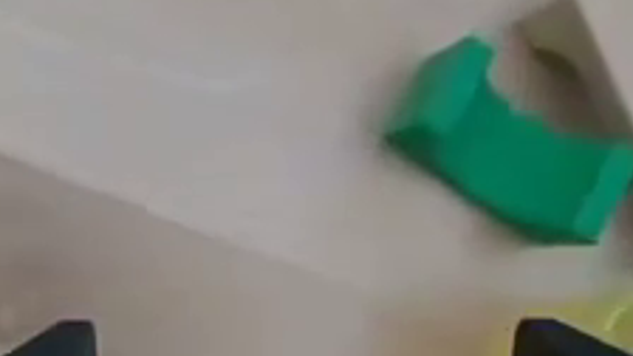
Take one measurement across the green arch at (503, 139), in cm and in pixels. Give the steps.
Actual size: about 6.6 cm
Edge pixels: (414, 78), (612, 214)
Size in pixels = sqrt((612 - 414)^2 + (214 - 78)^2) = 240 px
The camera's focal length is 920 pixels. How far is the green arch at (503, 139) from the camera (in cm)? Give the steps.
Depth = focal length * actual size / size in pixels = 920 * 6.6 / 240 = 25.3 cm
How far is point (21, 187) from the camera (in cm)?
24.9
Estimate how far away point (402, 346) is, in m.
0.26
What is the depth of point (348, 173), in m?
0.27
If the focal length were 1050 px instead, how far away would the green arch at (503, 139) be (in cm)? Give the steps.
Depth = focal length * actual size / size in pixels = 1050 * 6.6 / 240 = 28.9 cm
